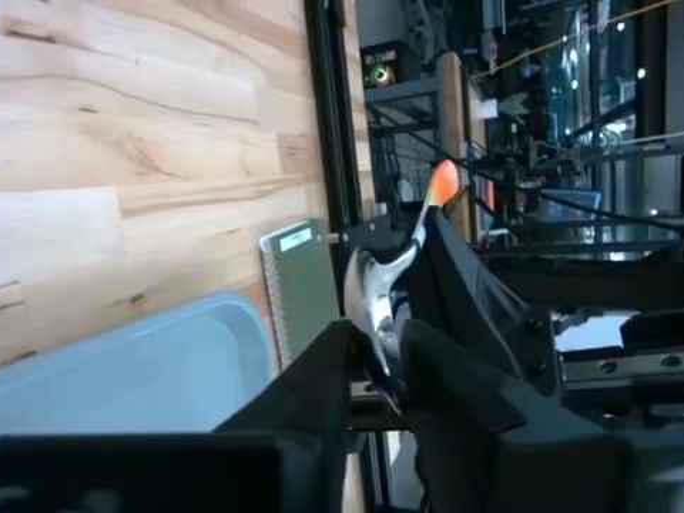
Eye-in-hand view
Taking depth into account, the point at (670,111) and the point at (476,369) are 4669 millimeters apart.
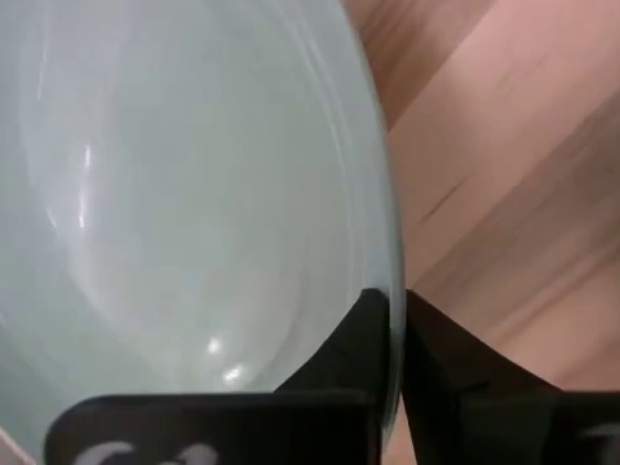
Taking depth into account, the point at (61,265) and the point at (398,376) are 162 millimeters apart.
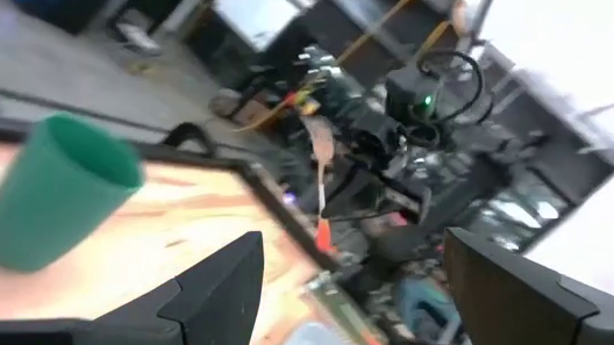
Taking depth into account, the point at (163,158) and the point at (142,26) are 4152 millimeters apart.
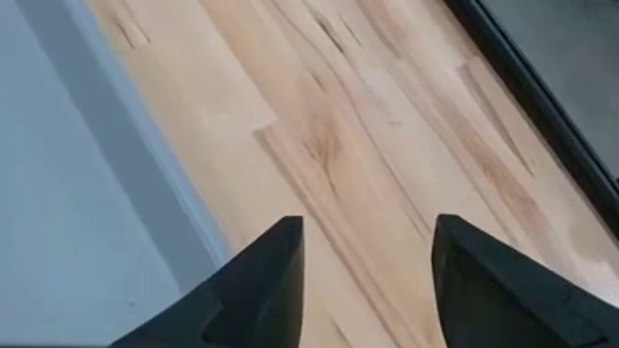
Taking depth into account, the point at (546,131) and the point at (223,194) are 306 millimeters apart.
